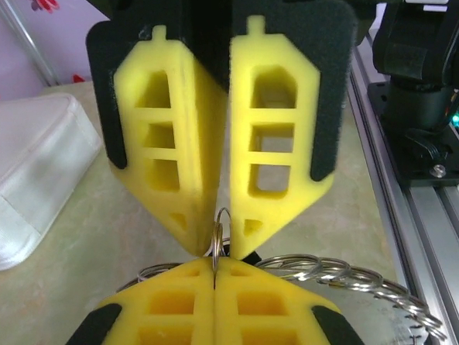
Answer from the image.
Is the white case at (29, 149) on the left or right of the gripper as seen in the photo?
Left
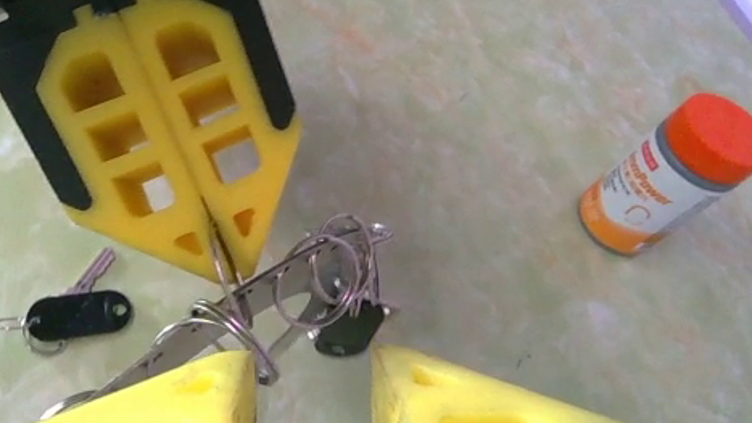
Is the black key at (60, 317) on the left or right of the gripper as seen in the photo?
Left
